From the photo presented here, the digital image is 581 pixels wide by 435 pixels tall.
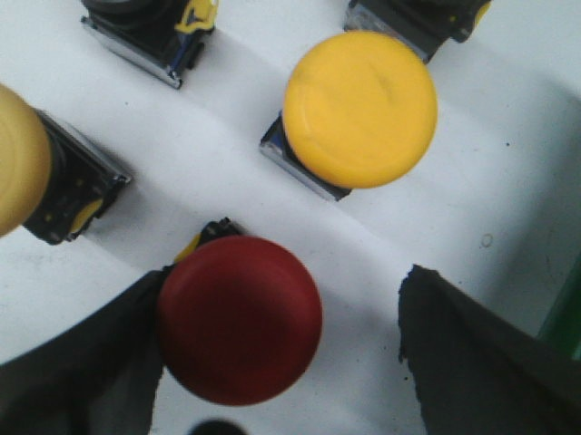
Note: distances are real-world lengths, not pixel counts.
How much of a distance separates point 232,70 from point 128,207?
68mm

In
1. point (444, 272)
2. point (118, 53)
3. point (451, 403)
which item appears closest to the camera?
point (451, 403)

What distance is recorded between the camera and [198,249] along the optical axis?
0.10 m

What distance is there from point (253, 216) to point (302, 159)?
74 millimetres

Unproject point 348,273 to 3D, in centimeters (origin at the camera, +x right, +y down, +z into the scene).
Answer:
(2.3, 3.0, 18.3)

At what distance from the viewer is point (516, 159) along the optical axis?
0.630 feet

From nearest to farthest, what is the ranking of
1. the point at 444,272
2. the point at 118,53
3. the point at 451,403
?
the point at 451,403 → the point at 118,53 → the point at 444,272

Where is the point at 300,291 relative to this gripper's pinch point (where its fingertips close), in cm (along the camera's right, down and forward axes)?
(0.3, -1.2, -1.3)

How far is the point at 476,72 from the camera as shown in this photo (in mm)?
192

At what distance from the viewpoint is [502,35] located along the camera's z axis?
19.3 centimetres

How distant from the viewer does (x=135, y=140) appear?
17.4 centimetres

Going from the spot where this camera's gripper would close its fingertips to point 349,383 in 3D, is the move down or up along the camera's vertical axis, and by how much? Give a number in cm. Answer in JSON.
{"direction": "down", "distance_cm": 4.2}

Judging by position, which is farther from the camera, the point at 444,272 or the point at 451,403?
the point at 444,272

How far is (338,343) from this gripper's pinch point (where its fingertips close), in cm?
7.2

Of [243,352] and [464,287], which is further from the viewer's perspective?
[464,287]

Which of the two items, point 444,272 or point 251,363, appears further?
point 444,272

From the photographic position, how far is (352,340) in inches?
7.17

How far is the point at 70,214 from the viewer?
0.438 feet

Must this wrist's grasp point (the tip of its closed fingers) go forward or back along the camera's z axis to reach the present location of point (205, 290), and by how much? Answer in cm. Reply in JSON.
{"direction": "back", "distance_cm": 1.7}

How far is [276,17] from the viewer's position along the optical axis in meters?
0.18

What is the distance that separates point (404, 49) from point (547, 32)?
0.12 m

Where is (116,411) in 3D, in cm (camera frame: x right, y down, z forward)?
(-2.9, 3.6, 7.6)

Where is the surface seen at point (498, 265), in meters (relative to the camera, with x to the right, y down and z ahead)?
(0.087, 0.028, 0.190)

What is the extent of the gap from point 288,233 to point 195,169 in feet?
0.15

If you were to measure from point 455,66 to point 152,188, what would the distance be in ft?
0.44

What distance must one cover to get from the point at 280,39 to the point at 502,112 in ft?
0.32

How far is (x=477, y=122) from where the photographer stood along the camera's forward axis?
0.626ft
